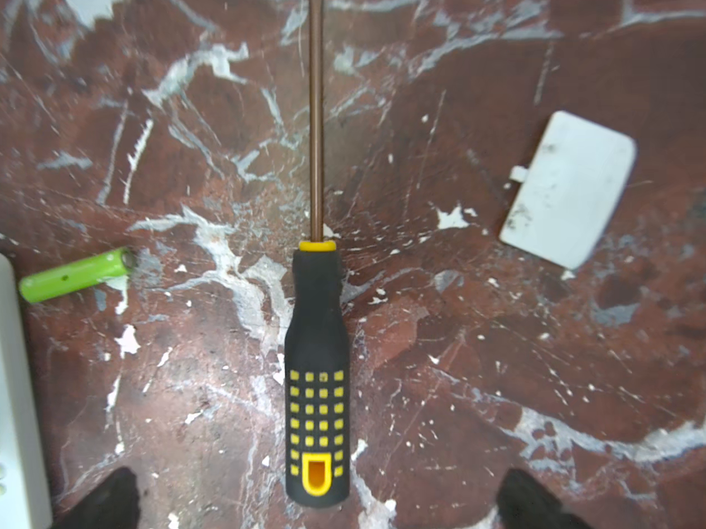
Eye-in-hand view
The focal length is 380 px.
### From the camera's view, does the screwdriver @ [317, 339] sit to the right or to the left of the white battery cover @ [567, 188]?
Left.

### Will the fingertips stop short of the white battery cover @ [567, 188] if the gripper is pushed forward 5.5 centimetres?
Yes.

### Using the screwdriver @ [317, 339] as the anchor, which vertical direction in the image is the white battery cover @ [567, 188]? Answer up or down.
Up.

